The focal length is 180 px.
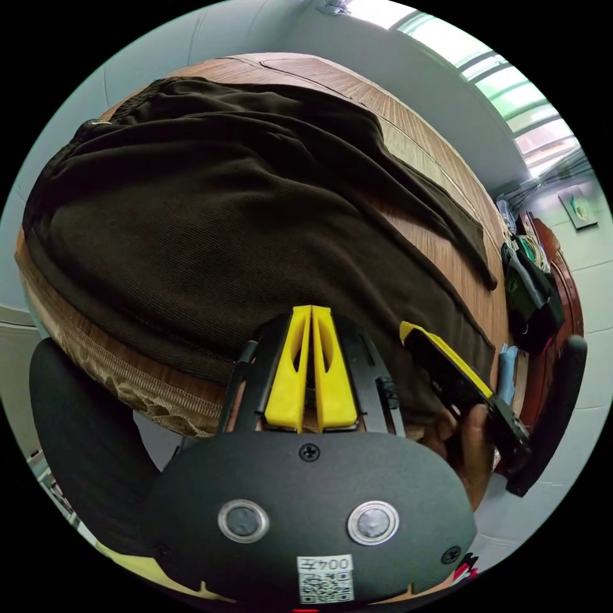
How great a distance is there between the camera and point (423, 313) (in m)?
0.211

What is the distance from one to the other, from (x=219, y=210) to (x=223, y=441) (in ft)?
0.538

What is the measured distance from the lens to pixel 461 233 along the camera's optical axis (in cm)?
27.8

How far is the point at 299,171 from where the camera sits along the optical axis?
0.164m

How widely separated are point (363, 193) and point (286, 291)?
178 millimetres

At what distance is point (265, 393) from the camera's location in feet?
0.226

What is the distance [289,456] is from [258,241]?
0.153m

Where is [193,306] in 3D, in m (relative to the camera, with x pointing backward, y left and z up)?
(-0.123, 0.089, 0.005)

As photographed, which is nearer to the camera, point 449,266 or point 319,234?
point 319,234

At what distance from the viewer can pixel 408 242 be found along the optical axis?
0.220 meters

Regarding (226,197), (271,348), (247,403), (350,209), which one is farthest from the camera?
(350,209)

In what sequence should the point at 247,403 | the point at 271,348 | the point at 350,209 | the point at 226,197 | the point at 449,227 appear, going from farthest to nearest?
the point at 449,227 → the point at 350,209 → the point at 226,197 → the point at 271,348 → the point at 247,403

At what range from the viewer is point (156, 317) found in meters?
0.109

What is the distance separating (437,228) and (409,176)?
10.7 cm

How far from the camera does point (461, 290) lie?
282 mm

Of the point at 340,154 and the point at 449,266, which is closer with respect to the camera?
the point at 340,154

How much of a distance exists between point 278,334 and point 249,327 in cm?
5.2

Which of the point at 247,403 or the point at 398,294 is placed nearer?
the point at 247,403

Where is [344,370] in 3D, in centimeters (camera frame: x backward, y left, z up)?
(-7.9, -1.7, -2.7)

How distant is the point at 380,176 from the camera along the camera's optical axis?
18.7 centimetres

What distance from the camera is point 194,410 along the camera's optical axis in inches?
4.58

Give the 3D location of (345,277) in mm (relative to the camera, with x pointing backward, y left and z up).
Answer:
(-174, -37, 35)

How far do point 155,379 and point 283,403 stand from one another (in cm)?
12.3
